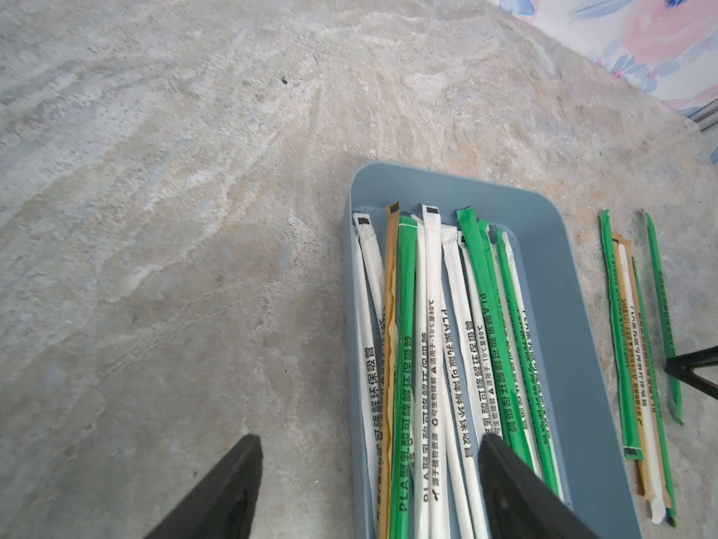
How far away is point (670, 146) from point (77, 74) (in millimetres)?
696

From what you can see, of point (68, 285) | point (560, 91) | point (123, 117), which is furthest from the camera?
point (560, 91)

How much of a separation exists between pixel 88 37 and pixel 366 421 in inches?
10.83

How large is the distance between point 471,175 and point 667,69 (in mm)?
495

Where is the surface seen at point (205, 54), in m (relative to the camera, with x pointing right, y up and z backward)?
(-0.106, 0.141, -0.219)

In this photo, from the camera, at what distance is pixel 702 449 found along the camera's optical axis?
10.57 inches

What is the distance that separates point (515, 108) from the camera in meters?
0.33

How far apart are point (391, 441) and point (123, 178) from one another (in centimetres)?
20.4

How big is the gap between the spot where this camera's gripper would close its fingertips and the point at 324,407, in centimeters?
8.9

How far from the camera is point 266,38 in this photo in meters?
0.24

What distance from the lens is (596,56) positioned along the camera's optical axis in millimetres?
455

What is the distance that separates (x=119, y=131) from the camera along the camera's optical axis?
0.18m

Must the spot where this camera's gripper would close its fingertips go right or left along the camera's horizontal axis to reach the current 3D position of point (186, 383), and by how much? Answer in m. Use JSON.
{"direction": "left", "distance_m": 0.093}

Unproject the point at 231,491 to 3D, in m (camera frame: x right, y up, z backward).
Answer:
(-0.031, -0.051, -0.075)

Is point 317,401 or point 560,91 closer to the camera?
point 317,401

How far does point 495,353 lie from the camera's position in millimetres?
208

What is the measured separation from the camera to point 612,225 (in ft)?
1.07

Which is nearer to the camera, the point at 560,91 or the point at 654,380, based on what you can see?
the point at 654,380

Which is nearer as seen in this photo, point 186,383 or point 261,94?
point 186,383

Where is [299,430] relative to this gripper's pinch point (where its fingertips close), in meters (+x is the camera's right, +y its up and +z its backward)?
(-0.038, -0.033, -0.075)

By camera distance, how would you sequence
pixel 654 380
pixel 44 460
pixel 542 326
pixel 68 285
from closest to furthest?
pixel 44 460, pixel 68 285, pixel 542 326, pixel 654 380

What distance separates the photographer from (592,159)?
35.5 centimetres

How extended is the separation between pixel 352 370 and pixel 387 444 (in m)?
0.04

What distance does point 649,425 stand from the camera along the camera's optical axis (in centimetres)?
25.4

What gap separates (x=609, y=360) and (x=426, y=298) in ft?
0.67

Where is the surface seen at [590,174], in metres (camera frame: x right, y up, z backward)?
(0.274, 0.105, -0.343)

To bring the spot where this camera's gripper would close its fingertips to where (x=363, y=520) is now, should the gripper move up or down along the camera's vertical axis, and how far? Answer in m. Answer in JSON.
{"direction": "down", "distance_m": 0.067}
